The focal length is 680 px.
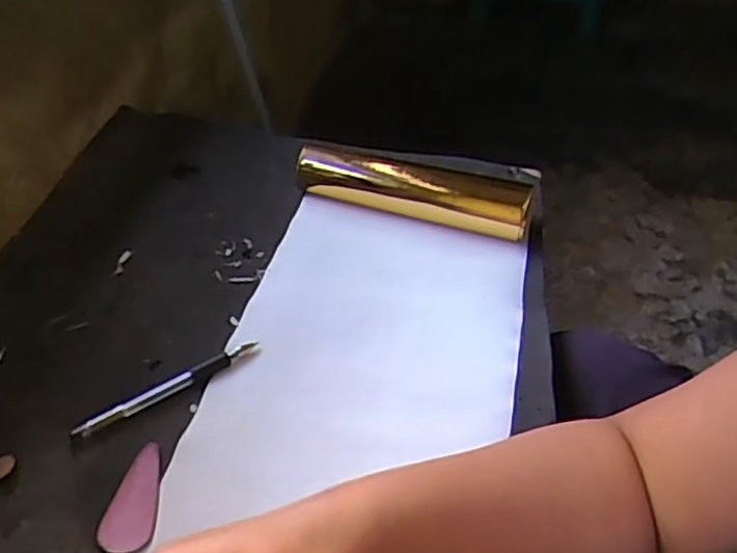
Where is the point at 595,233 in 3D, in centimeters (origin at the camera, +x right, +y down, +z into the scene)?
(44.5, -8.5, 133.0)

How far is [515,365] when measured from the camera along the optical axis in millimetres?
492

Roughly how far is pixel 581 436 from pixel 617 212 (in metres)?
1.087

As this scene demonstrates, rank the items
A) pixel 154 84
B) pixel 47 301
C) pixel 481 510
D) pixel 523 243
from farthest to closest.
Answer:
pixel 154 84 > pixel 523 243 > pixel 47 301 > pixel 481 510

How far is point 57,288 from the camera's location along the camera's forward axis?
0.522m

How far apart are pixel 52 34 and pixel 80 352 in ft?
0.993

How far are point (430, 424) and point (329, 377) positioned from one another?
7.9 cm

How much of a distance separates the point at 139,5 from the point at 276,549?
2.237 feet

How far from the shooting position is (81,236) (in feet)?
1.833

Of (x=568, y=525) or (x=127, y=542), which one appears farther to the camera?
(x=127, y=542)

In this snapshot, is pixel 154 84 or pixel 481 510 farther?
pixel 154 84

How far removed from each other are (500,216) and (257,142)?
25.7 centimetres

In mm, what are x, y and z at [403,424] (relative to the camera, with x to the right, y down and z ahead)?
(23, 99, 454)

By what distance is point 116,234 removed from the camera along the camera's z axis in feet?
1.842

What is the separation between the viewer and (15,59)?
0.544 meters

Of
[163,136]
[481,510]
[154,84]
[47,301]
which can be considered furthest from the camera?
[154,84]

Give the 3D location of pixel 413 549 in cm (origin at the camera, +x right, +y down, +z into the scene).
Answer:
(2.0, 12.2, 30.4)

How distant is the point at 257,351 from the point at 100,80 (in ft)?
1.390

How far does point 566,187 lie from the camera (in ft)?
4.683

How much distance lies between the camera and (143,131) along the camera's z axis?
2.182 feet

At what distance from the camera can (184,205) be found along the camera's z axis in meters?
0.602

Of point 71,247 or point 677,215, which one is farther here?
point 677,215

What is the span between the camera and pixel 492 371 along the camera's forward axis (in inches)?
19.26
